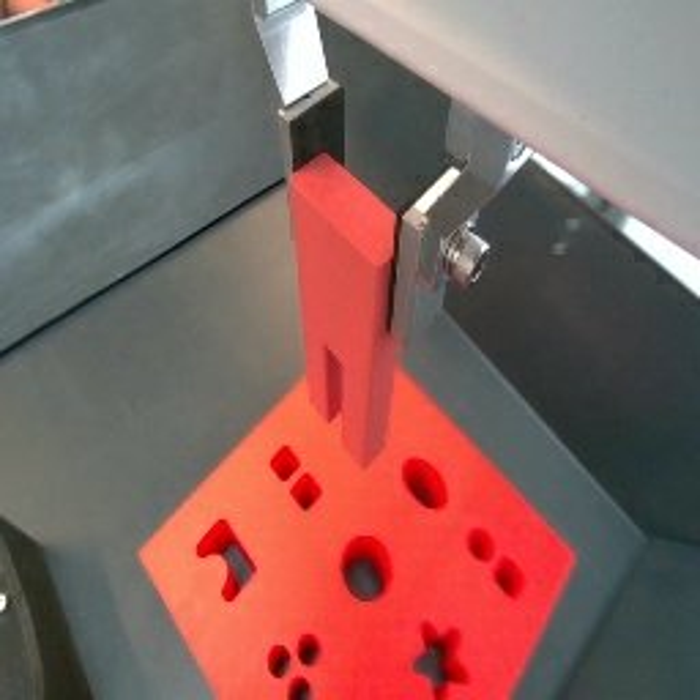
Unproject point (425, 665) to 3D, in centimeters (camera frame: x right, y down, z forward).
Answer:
(6.0, 17.3, 30.8)

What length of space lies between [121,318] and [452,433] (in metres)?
0.353

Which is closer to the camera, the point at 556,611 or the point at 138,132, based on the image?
the point at 556,611

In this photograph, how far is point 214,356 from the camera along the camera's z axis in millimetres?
440

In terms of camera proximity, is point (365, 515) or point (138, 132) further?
point (138, 132)

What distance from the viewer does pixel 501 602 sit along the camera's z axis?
0.988 feet

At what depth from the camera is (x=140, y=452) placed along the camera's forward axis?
392 millimetres

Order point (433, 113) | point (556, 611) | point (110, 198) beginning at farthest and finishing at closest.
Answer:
point (110, 198)
point (433, 113)
point (556, 611)

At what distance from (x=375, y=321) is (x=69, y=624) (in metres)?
0.339

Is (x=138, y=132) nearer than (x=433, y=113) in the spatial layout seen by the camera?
No

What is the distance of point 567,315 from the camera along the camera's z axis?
0.369 m

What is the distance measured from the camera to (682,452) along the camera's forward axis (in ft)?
1.087

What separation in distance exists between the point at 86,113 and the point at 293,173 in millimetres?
431

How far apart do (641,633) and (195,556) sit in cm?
33.7

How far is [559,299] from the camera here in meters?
0.370

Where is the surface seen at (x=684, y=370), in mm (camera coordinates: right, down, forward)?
(254, 11, 312)

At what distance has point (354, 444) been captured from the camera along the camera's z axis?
0.192 metres

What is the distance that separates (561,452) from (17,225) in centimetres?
56.7

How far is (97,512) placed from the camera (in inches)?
14.44

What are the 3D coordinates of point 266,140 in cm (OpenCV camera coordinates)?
(-9.7, -20.2, 54.8)

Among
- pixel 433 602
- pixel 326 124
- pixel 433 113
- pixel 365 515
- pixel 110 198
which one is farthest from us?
pixel 110 198

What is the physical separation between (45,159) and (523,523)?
52.2 cm

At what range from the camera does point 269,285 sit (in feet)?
1.588
